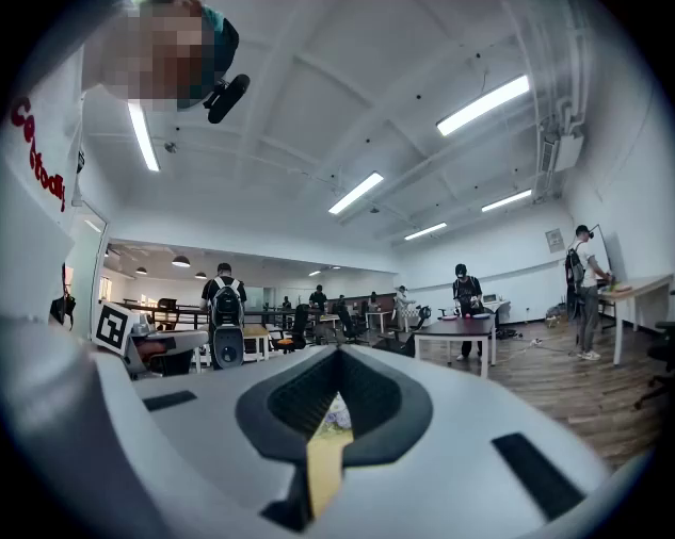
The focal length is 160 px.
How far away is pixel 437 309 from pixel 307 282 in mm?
4500

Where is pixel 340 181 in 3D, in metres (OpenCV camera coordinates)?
(0.064, -1.789, 3.015)

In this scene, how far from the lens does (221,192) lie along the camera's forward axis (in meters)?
2.94

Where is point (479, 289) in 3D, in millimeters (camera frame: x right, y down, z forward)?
(2240, 321, 2048)

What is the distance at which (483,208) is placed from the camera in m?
2.64

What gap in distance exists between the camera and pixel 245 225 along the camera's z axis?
3.13 meters

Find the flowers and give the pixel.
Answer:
(336, 414)

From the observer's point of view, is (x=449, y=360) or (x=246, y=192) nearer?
(x=449, y=360)

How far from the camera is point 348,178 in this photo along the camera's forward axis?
3065 millimetres

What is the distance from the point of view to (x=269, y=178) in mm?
2994

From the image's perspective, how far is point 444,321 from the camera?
203.0cm

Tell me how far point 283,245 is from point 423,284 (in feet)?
14.80

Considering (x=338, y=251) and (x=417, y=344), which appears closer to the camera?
(x=417, y=344)

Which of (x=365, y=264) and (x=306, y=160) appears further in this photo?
(x=365, y=264)

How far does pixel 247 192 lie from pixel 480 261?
6330 mm

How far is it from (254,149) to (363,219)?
323.1cm

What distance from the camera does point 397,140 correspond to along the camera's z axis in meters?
2.14

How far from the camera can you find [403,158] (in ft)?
8.15
